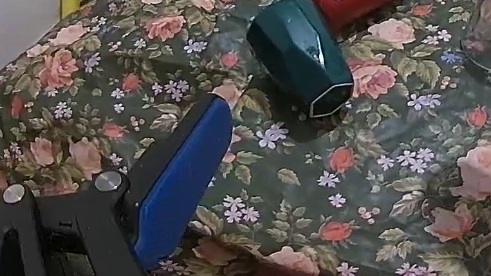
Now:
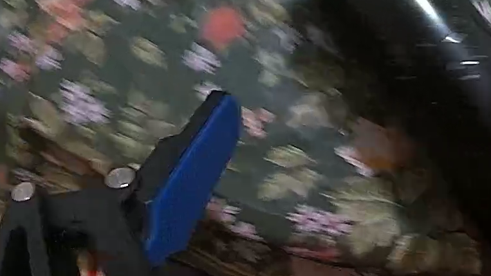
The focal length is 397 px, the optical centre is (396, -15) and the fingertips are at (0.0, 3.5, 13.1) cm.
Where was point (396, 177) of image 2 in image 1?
[463, 241]
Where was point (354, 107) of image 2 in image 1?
[433, 202]
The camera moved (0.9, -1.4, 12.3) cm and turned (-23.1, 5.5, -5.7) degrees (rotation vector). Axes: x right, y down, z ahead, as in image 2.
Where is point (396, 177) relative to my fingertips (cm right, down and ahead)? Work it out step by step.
Match in image 1: (463, 241)
Lens distortion: too large to triangulate
Depth by eye ≈ 17.7 cm
Right of the camera ≈ 0.0 cm
Down from the camera ≈ 9.4 cm
From the fingertips = (right, down, depth) − fingertips = (0.0, 9.4, 17.7) − (0.0, 3.5, 13.1) = (0.0, 5.9, 4.6) cm
Would the fingertips close on that exact spot? no
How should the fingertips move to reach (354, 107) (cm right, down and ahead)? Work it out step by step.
Match in image 1: (433, 202)
Lens distortion: too large to triangulate
Depth by eye ≈ 19.0 cm
Right of the camera ≈ -2.1 cm
Down from the camera ≈ 6.1 cm
From the fingertips = (right, down, depth) − fingertips = (-2.1, 6.1, 19.0) − (0.0, 3.5, 13.1) = (-2.1, 2.6, 5.9) cm
Would the fingertips close on that exact spot? no
